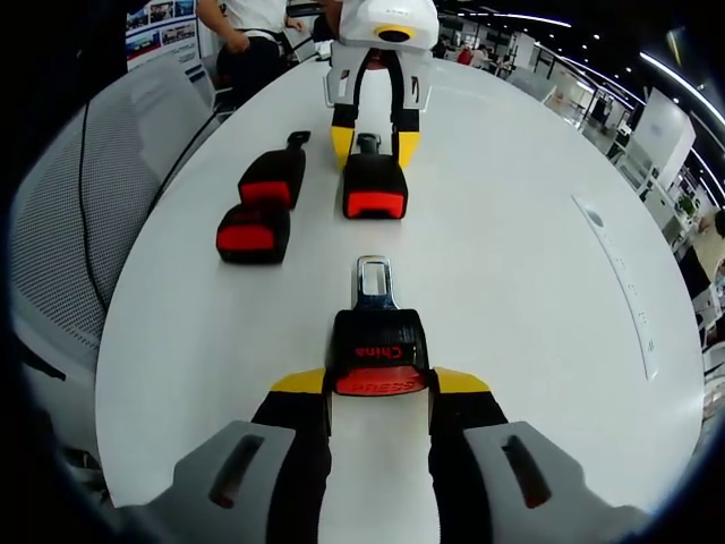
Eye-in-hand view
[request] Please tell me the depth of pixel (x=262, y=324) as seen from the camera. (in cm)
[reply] ~14 centimeters
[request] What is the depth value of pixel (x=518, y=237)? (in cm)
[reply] ~20 centimeters
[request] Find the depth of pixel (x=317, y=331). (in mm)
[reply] ~142 millimeters
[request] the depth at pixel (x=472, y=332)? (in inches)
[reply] ~6 inches
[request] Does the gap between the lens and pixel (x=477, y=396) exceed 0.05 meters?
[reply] yes
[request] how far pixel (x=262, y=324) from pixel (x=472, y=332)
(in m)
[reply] ~0.14 meters
